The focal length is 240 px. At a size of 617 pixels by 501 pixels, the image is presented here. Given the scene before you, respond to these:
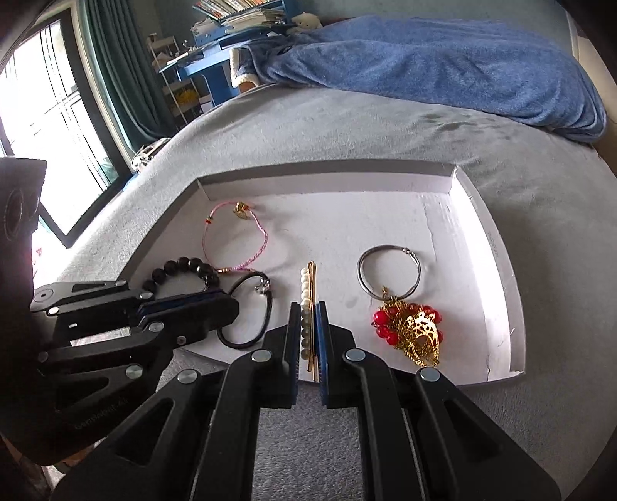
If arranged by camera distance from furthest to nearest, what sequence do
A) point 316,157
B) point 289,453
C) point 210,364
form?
point 316,157
point 210,364
point 289,453

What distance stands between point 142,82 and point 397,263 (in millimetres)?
2108

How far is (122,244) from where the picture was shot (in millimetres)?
259

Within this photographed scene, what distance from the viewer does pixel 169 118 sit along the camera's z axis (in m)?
1.487

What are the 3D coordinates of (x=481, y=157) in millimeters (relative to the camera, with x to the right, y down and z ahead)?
(252, -136, 251)

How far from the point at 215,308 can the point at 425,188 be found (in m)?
0.207

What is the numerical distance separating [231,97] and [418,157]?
1.802 m

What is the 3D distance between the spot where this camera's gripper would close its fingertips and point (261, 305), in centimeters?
4.8

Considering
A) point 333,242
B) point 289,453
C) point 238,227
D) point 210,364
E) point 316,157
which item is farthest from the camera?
point 316,157

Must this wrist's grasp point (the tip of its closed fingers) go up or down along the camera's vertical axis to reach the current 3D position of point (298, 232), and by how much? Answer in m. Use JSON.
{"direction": "up", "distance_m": 0.054}

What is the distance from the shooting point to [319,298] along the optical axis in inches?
6.27

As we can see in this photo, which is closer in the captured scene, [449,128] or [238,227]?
[238,227]

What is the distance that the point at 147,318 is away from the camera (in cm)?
9.2

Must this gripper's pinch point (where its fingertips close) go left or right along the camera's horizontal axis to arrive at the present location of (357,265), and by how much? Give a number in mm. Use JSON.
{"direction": "right", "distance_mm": 36}

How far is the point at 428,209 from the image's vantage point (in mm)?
193

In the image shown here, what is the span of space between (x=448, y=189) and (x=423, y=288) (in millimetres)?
116

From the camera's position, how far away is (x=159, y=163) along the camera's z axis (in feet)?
1.377

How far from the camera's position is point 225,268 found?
189mm

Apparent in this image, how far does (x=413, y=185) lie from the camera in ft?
0.679

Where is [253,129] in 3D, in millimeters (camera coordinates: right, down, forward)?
(-108, -259, 441)

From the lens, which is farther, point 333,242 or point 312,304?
point 333,242

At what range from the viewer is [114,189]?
1439mm

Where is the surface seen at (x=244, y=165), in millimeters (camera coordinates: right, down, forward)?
(-91, -130, 329)

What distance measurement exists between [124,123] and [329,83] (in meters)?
1.560

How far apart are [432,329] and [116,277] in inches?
12.49

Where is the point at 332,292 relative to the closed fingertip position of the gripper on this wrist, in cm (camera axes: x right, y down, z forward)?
(1.7, -0.9, 3.2)

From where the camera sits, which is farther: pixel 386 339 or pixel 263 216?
pixel 263 216
